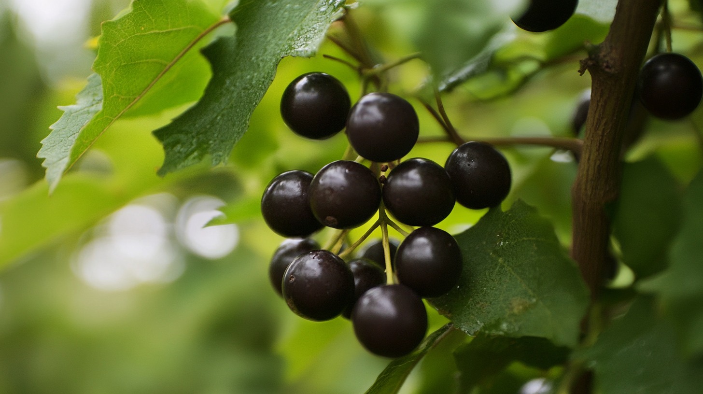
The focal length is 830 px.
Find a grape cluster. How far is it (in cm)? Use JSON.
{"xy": [360, 201], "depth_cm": 18.4}
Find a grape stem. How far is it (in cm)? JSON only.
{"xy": [386, 243], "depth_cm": 19.0}
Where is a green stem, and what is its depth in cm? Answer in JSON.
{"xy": [360, 240], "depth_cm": 19.8}
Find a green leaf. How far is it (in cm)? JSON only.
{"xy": [516, 281], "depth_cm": 18.5}
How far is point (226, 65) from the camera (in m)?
0.20
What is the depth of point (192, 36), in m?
0.23
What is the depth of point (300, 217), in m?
0.20
